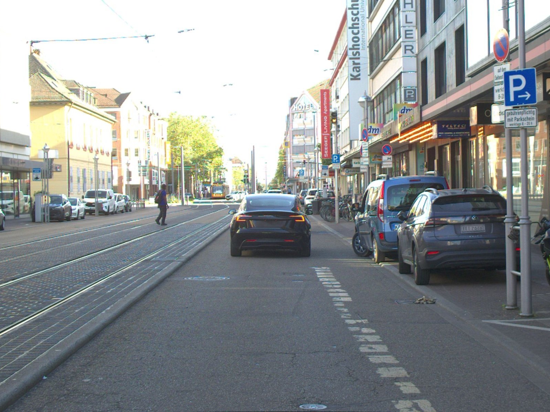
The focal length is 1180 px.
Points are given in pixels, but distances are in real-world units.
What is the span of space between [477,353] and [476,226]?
271 inches

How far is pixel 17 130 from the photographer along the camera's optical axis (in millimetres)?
73820

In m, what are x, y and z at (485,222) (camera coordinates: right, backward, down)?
(3.16, -17.68, 0.25)

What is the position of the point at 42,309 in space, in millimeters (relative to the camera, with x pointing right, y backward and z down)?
(-2919, -14781, 1288)

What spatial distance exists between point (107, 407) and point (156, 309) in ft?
22.5

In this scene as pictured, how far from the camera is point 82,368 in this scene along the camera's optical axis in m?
10.2

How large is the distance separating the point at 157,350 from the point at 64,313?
10.3ft

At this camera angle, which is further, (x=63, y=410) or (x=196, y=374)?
(x=196, y=374)

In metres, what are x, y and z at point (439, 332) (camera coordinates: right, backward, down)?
(1.81, -12.96, 1.39)

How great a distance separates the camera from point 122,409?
27.2 ft

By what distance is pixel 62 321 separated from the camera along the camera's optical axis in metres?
13.4

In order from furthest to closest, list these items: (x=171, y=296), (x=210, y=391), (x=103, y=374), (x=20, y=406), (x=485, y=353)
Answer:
(x=171, y=296) > (x=485, y=353) > (x=103, y=374) > (x=210, y=391) > (x=20, y=406)

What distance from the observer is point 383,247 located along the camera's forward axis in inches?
974

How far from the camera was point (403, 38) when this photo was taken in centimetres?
6079

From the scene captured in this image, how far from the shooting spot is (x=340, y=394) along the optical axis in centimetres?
897

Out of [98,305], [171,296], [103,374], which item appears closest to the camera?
[103,374]

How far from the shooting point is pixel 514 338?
481 inches

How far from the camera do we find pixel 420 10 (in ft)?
163

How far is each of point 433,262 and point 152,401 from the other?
32.8 feet

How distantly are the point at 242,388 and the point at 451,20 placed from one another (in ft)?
118

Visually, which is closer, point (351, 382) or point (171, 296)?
point (351, 382)

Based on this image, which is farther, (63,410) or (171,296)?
(171,296)

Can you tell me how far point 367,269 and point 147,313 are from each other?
370 inches
